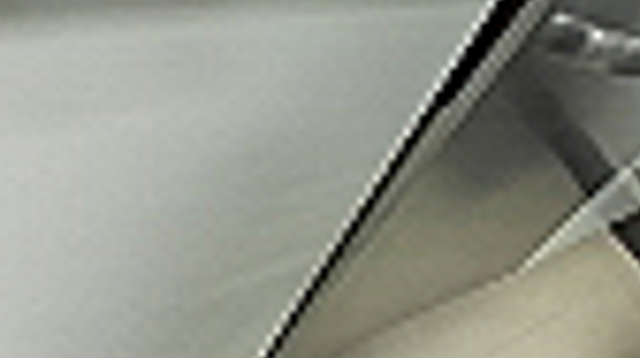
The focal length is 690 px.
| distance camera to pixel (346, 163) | 21.0 in |
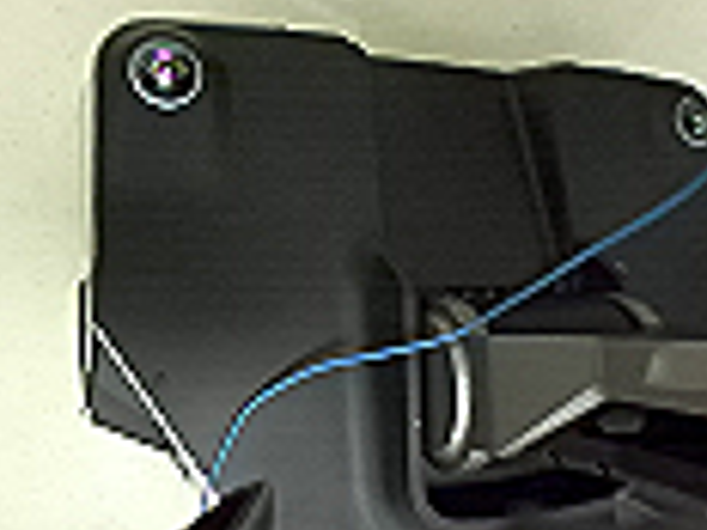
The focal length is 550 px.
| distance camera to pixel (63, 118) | 26.3 in |
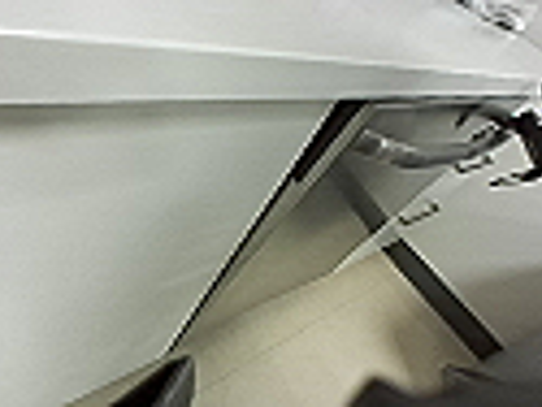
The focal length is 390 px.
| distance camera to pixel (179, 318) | 30.2 in |
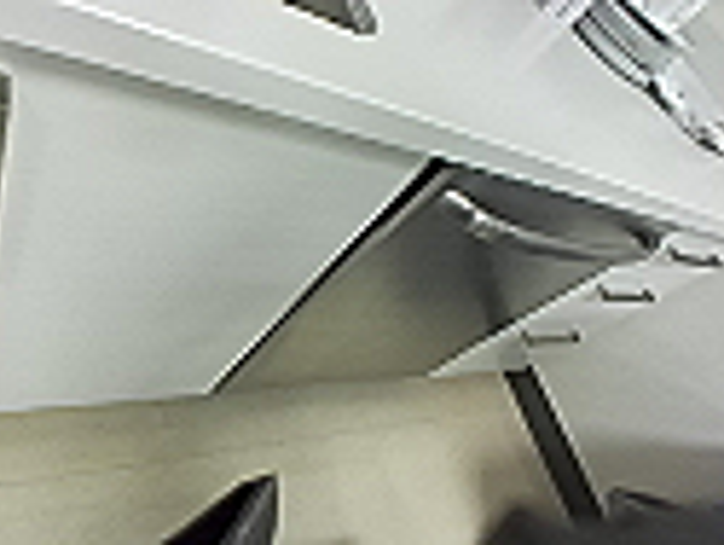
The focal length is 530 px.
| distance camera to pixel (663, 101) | 46.4 in |
